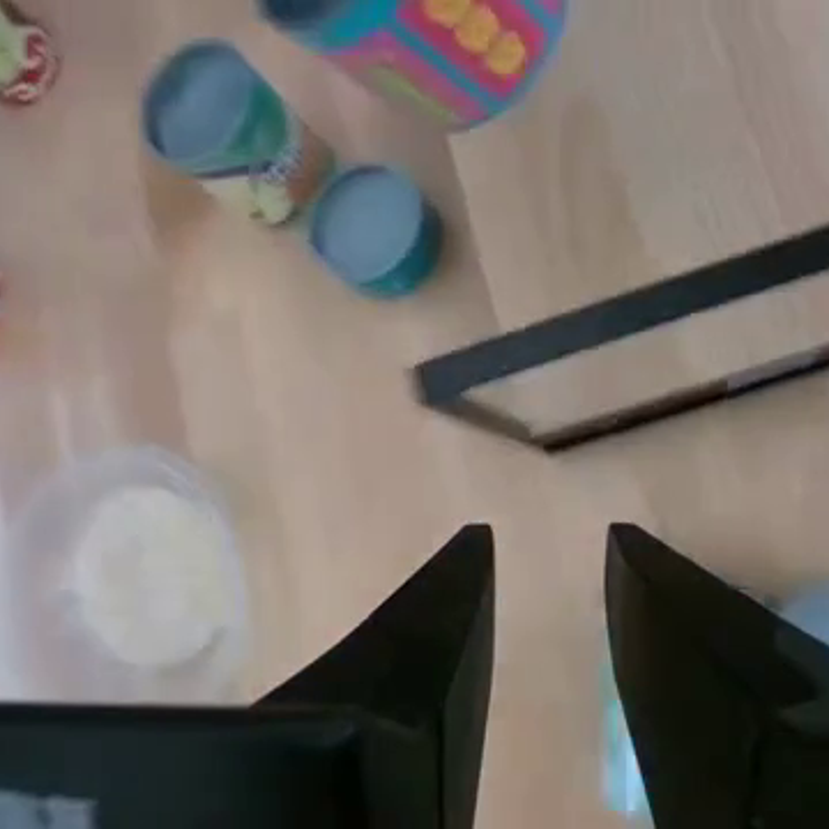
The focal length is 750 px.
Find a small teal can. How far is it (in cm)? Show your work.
Location: (374, 219)
Edge pixels: (329, 183), (425, 279)
Span in pixels = sqrt((425 - 329)^2 + (279 - 183)^2) = 136 px
Real span: about 7.1 cm
Distance = focal length * real span / span in pixels = 750 * 7.1 / 136 = 39.2 cm
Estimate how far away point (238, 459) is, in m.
0.421
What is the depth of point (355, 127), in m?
0.428
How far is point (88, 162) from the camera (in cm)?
48.3
